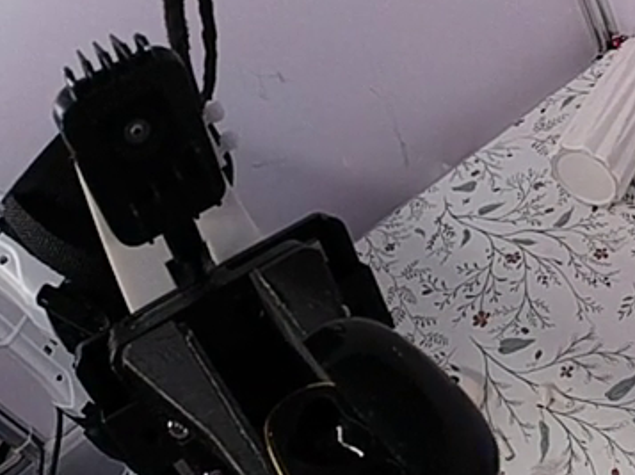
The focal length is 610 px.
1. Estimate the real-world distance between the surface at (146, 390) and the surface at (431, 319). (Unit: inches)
17.5 in.
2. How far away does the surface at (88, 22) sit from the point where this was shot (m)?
0.606 m.
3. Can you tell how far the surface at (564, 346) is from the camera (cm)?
46.5 cm.
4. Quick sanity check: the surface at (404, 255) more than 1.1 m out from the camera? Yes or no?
No.
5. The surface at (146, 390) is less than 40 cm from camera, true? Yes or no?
Yes.
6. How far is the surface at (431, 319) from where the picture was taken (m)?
0.574 m.
